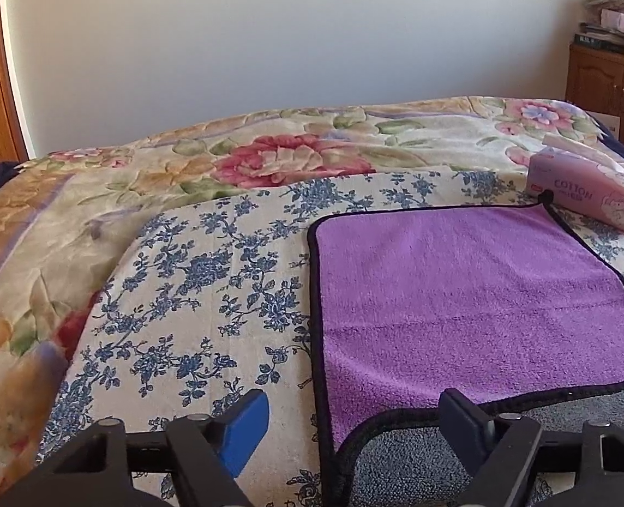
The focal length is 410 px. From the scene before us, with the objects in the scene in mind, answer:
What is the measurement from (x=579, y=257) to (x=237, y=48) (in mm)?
1528

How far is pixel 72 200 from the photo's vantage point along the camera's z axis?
2.029 ft

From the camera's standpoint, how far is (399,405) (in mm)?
217

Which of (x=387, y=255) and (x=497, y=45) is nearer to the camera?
(x=387, y=255)

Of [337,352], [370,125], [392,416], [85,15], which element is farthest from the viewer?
[85,15]

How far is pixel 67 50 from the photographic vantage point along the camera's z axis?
137.4 cm

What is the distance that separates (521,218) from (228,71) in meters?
1.447

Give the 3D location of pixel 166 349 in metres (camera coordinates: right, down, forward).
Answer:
(-0.114, 0.071, 0.294)

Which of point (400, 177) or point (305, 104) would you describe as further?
point (305, 104)

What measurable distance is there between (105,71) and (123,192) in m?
1.199

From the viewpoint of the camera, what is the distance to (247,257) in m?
0.400

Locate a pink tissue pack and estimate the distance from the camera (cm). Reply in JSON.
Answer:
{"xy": [588, 195], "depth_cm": 41.3}

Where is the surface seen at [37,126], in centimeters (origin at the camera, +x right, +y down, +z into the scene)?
(-129.9, -63.2, 152.8)

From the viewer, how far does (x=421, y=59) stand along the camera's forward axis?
1.540 m

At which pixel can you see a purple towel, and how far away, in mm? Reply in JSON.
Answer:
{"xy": [466, 296], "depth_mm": 307}

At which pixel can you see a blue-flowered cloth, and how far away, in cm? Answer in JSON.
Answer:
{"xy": [199, 280], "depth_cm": 37.2}

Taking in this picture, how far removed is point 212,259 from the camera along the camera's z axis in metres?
0.403

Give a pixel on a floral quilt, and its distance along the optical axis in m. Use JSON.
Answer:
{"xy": [270, 144], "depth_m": 0.768}

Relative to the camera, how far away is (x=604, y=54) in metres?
1.238

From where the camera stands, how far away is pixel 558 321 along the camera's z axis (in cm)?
27.1

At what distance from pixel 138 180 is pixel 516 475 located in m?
0.745

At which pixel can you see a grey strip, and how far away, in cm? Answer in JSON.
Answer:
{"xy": [406, 465], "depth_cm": 17.0}
